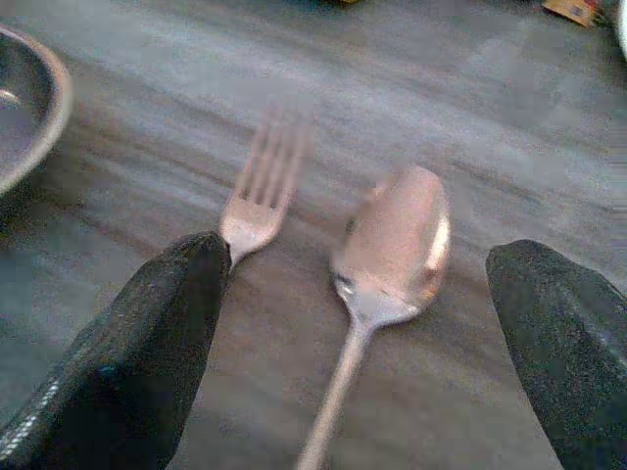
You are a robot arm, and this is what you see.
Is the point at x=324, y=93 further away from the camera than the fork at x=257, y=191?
Yes
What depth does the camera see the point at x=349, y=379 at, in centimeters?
Approximately 12.3 centimeters.
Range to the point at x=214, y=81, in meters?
Its depth is about 0.226 meters.
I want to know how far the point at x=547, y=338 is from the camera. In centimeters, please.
About 7.3 centimeters.
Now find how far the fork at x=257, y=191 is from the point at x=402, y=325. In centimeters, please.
About 8.2 centimeters.
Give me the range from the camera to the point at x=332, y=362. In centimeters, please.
The camera is 12.7 centimeters from the point at x=332, y=362.
